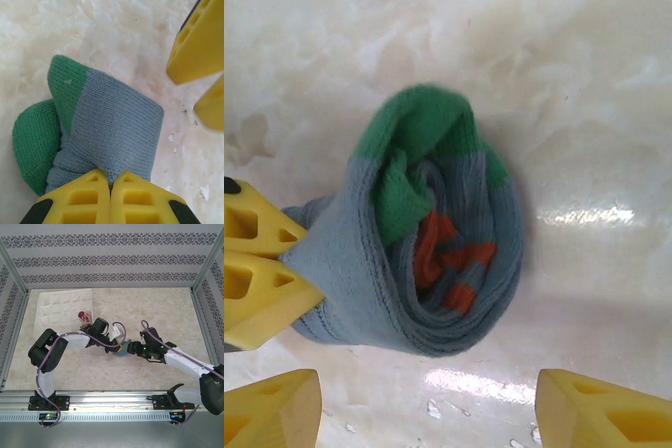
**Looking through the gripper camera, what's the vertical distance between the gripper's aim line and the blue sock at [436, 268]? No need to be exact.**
Up: 6 millimetres.

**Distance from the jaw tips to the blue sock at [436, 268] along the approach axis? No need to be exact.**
47 millimetres.

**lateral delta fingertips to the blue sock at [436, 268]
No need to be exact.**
Right: 3 millimetres.

